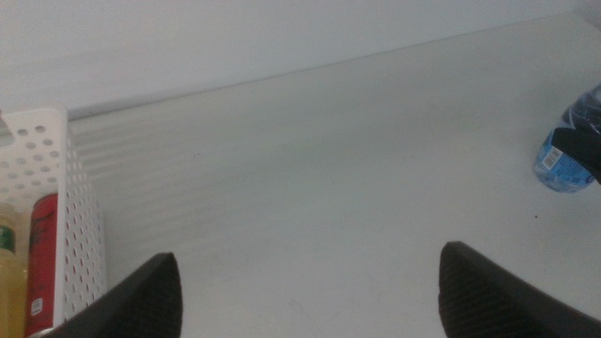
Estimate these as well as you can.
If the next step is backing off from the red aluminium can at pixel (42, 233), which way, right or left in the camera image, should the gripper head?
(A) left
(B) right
(B) right
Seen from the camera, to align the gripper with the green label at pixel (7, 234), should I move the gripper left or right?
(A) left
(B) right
(A) left
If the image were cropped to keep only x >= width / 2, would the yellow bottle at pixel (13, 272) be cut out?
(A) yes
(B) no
(A) yes
